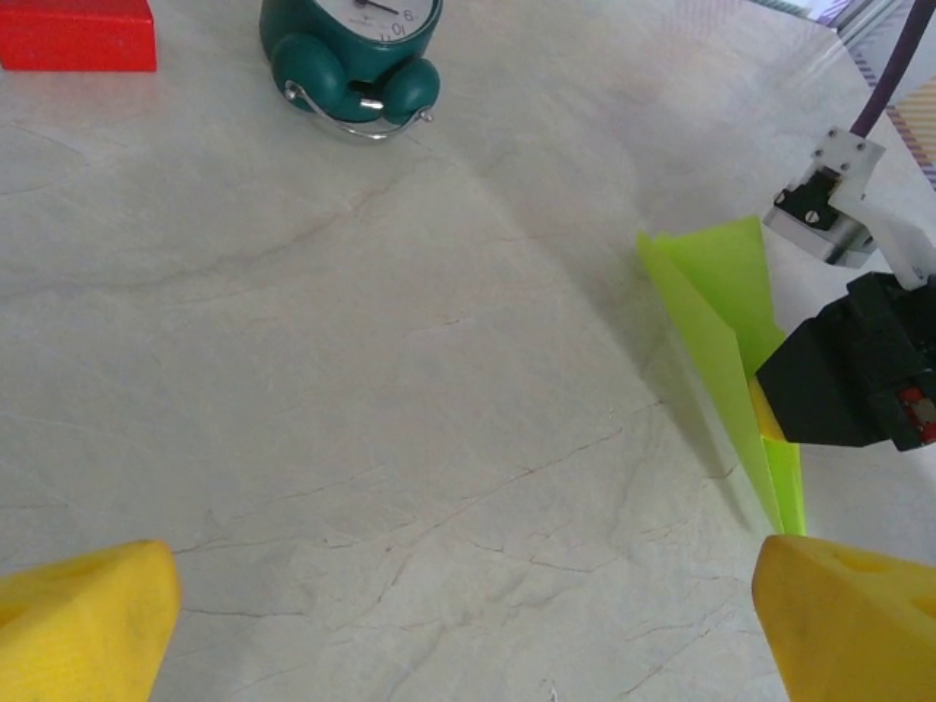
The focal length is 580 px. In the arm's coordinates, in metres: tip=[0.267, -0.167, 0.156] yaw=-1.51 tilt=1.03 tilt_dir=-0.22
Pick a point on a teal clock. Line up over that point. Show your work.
Teal clock: pixel (348, 65)
Where the gripper would land: (303, 626)
Error right in the picture ≈ -0.019 m (measured in the arm's xy plane; from this camera angle, the point appears right of the landing spot)
Error up in the picture ≈ 0.238 m
Picture right, in the arm's axes = (cos(yaw), sin(yaw)) = (cos(-1.51), sin(-1.51)) = (0.061, -0.998)
Picture up, in the arm's axes = (-sin(yaw), cos(yaw)) = (0.998, 0.061)
Move = error right × picture right + error up × picture up = -0.019 × (0.061, -0.998) + 0.238 × (0.998, 0.061) = (0.236, 0.033) m
Goal = tip + move = (0.267, -0.167) + (0.236, 0.033) = (0.503, -0.134) m
Distance to move = √(0.236² + 0.033²) = 0.238 m
Already lined up (within 0.02 m)? 0.238 ≥ 0.02, so no
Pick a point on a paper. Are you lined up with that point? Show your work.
Paper: pixel (710, 277)
Where the gripper would land: (303, 626)
Error right in the picture ≈ 0.208 m
Error up in the picture ≈ 0.191 m
Picture right, in the arm's axes = (cos(yaw), sin(yaw)) = (cos(-1.51), sin(-1.51)) = (0.061, -0.998)
Picture up, in the arm's axes = (-sin(yaw), cos(yaw)) = (0.998, 0.061)
Move = error right × picture right + error up × picture up = 0.208 × (0.061, -0.998) + 0.191 × (0.998, 0.061) = (0.203, -0.196) m
Goal = tip + move = (0.267, -0.167) + (0.203, -0.196) = (0.470, -0.363) m
Distance to move = √(0.203² + (-0.196)²) = 0.282 m
Lined up (within 0.02 m)? 0.282 ≥ 0.02, so no
